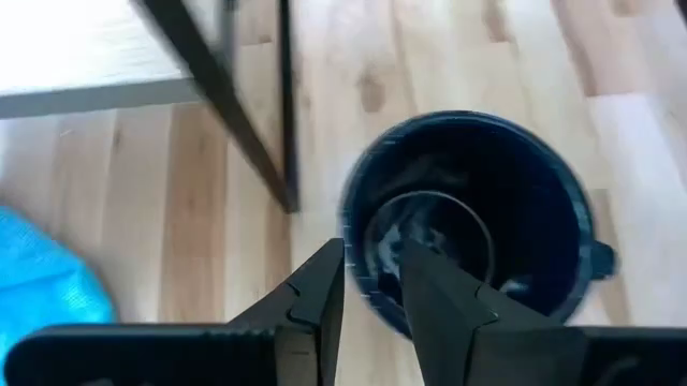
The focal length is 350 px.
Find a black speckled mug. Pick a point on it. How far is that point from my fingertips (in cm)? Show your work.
Where the fingertips would meet: at (378, 256), depth ≈ 11.0 cm
Black speckled mug: at (462, 186), depth ≈ 20.1 cm
Forward = object depth − fingertip depth = 20.1 − 11.0 = 9.1 cm
Right of the fingertips ≈ 5.7 cm
Down from the fingertips ≈ -2.5 cm
Total distance = √(forward² + right² + down²) = √(9.1² + 5.7² + (-2.5)²) = 11.0 cm
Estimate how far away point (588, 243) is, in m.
0.138
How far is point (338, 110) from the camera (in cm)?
25.8
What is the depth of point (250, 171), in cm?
24.6
